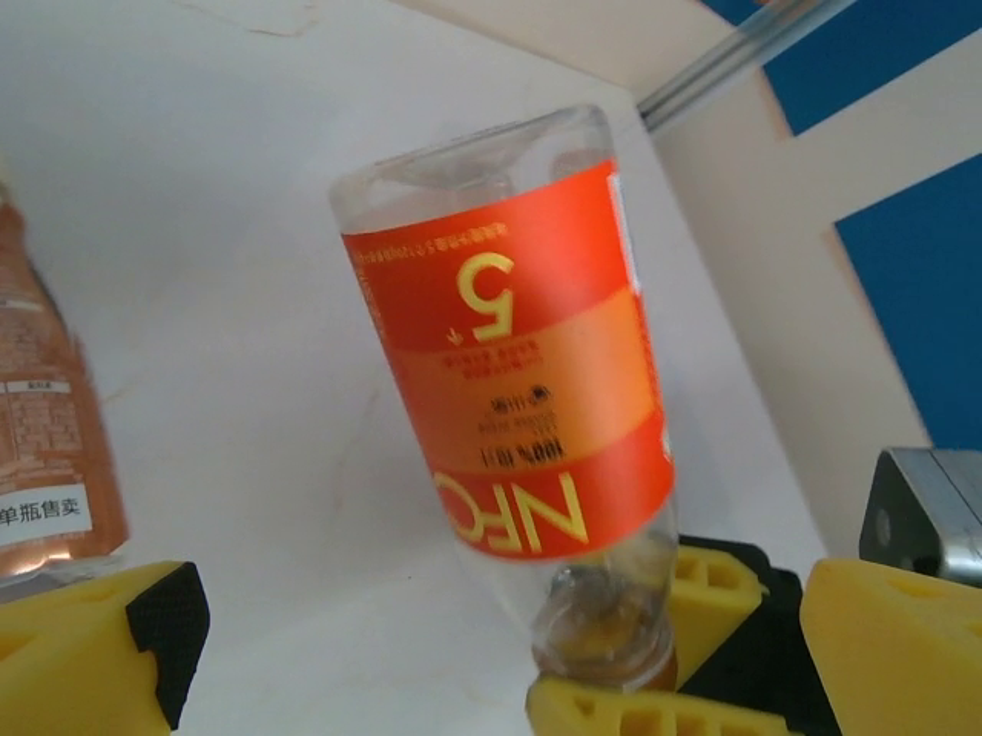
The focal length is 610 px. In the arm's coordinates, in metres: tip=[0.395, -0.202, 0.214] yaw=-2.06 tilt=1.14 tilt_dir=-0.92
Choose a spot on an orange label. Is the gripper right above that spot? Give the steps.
Orange label: pixel (507, 368)
Where the gripper would land: (145, 662)
Error right in the picture ≈ 0.001 m
Error up in the picture ≈ 0.040 m
Picture right, in the arm's axes = (cos(yaw), sin(yaw)) = (cos(-2.06), sin(-2.06)) = (-0.470, -0.883)
Picture up, in the arm's axes = (-sin(yaw), cos(yaw)) = (0.883, -0.470)
Move = error right · picture right + error up · picture up = 0.001 · (-0.470, -0.883) + 0.040 · (0.883, -0.470) = (0.035, -0.020) m
New position = tip + move = (0.395, -0.202) + (0.035, -0.020) = (0.430, -0.222) m
Length of the move = √(0.035² + (-0.020)²) = 0.040 m
Lined up (within 0.02 m)? 0.040 ≥ 0.02, so no
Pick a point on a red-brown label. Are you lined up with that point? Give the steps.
Red-brown label: pixel (46, 445)
Where the gripper would land: (145, 662)
Error right in the picture ≈ -0.056 m
Error up in the picture ≈ 0.053 m
Picture right, in the arm's axes = (cos(yaw), sin(yaw)) = (cos(-2.06), sin(-2.06)) = (-0.470, -0.883)
Picture up, in the arm's axes = (-sin(yaw), cos(yaw)) = (0.883, -0.470)
Move = error right · picture right + error up · picture up = -0.056 · (-0.470, -0.883) + 0.053 · (0.883, -0.470) = (0.073, 0.025) m
New position = tip + move = (0.395, -0.202) + (0.073, 0.025) = (0.468, -0.177) m
Length of the move = √(0.073² + 0.025²) = 0.077 m
Lined up (within 0.02 m)? 0.077 ≥ 0.02, so no
